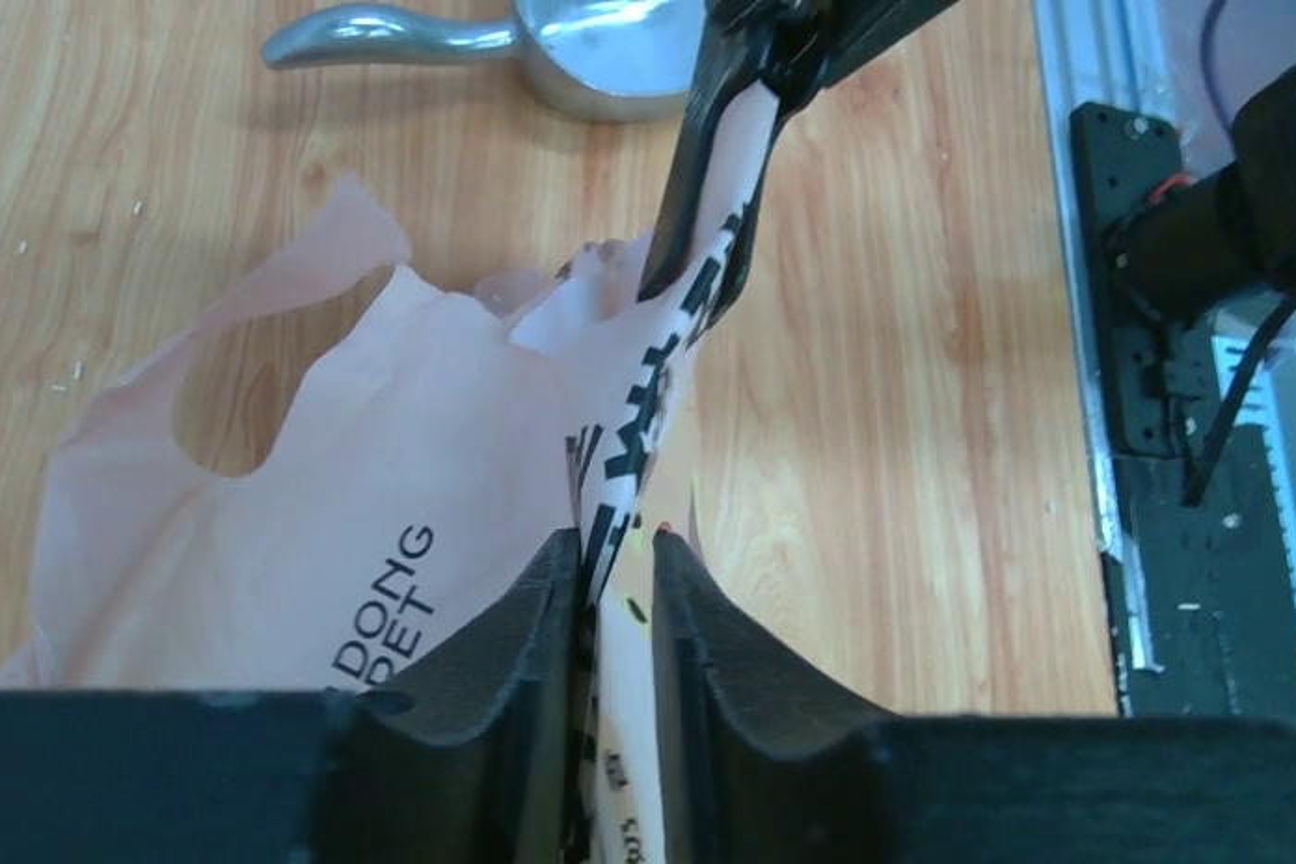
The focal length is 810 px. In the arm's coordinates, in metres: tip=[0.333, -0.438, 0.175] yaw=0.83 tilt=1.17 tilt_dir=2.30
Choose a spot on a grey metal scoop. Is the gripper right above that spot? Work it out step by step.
Grey metal scoop: at (606, 51)
Spot straight below the gripper: (515, 612)
Offset right in the picture ≈ 0.029 m
Offset up in the picture ≈ 0.249 m
Picture right, in the arm's axes = (cos(yaw), sin(yaw)) = (cos(0.83), sin(0.83)) = (0.675, 0.738)
Picture up, in the arm's axes = (-sin(yaw), cos(yaw)) = (-0.738, 0.675)
Move = offset right · picture right + offset up · picture up = 0.029 · (0.675, 0.738) + 0.249 · (-0.738, 0.675) = (-0.164, 0.189) m
Target = tip + move = (0.333, -0.438) + (-0.164, 0.189) = (0.169, -0.249) m
Length of the move = √((-0.164)² + 0.189²) = 0.250 m
Lined up (within 0.02 m)? 0.250 ≥ 0.02, so no
